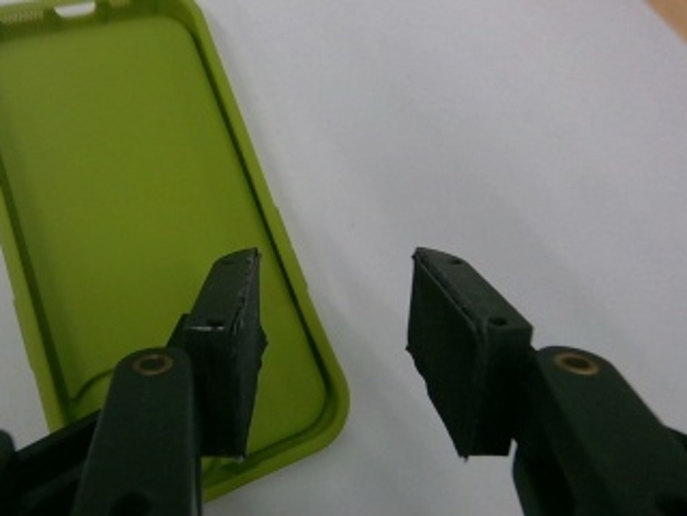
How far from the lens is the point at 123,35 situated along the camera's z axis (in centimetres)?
14.6

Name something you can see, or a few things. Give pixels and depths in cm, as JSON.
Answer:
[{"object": "green case", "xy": [134, 216], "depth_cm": 13.5}]

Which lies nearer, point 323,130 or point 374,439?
point 374,439

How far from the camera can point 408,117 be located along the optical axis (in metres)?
0.178

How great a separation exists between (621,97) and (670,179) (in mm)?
40

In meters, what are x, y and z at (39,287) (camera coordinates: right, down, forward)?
(-0.086, 0.008, 0.124)

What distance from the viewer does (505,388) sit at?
7.4 cm

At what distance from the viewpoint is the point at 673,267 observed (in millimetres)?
196

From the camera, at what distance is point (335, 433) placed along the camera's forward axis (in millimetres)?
133

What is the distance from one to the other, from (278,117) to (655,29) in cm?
18.9

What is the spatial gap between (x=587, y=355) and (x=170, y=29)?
0.153 metres

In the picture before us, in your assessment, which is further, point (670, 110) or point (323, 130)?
point (670, 110)

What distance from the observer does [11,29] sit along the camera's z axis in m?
0.133

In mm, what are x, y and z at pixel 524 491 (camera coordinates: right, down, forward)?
(27, 35, 72)

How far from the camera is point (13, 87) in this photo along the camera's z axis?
13.3cm

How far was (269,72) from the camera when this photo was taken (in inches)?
6.49

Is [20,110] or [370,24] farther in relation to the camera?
[370,24]

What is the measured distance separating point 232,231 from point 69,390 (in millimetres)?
64
